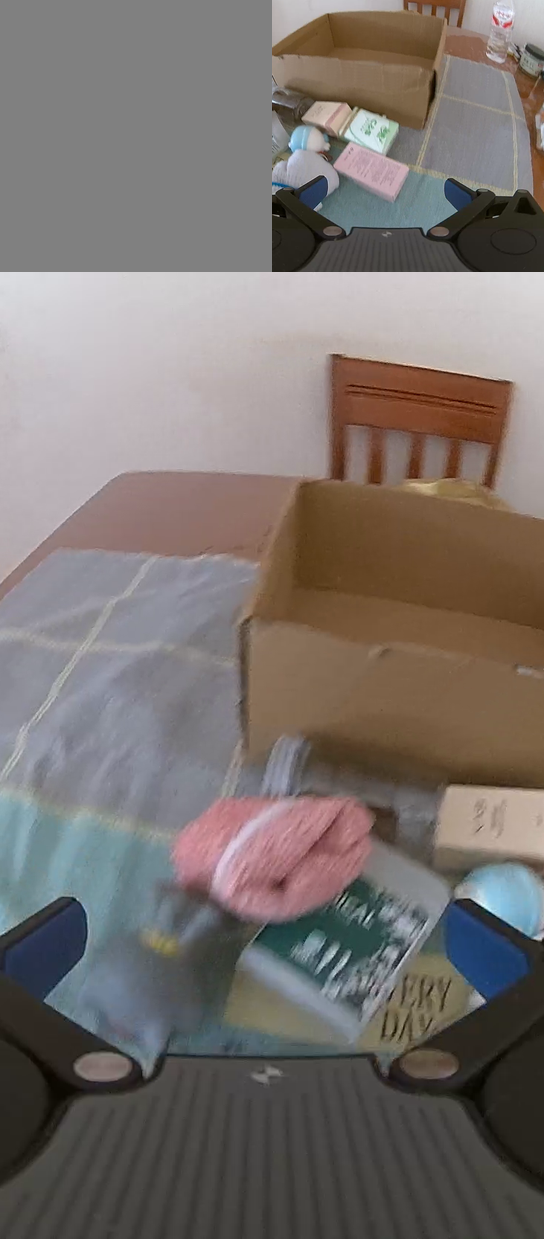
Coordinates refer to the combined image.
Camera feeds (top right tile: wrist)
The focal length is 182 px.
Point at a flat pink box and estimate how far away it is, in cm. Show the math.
Location: (371, 170)
Endpoints: (362, 186), (379, 153)
Size in the image = √((379 - 362)² + (186 - 153)²) = 37 px
True size ≈ 4.2 cm
Distance from the camera = focal length × true size / size in the image = 182 × 4.2 / 37 = 20.7 cm
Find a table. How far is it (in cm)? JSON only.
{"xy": [473, 40], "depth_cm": 47.3}
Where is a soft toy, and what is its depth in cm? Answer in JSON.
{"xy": [305, 164], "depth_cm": 18.9}
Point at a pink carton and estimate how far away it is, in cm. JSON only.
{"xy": [327, 117], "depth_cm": 23.0}
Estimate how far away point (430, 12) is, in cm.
89.7
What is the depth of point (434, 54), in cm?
36.4
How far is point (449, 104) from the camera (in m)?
0.29
